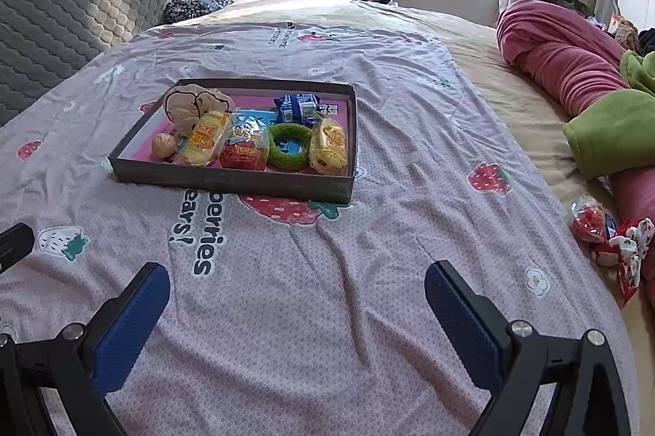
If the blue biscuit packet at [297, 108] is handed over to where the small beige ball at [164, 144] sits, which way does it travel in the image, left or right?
left
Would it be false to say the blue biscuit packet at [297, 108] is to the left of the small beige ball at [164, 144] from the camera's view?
yes
